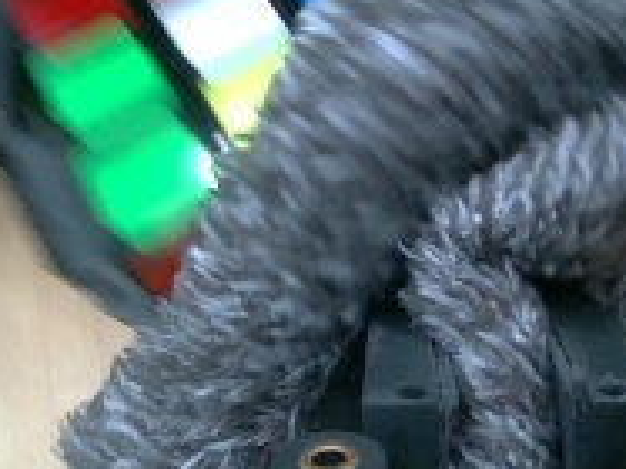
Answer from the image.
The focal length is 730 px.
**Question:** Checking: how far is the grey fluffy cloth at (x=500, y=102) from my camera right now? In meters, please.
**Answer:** Maybe 0.081m.

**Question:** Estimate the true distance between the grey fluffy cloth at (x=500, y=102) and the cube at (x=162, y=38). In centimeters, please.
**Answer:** My estimate is 6.4cm.

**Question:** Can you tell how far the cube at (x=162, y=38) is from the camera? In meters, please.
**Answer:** Looks like 0.124m.

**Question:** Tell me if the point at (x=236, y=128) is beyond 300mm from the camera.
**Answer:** no

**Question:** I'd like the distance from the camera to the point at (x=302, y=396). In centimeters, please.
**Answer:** About 8.9cm.

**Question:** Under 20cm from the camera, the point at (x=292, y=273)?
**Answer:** yes

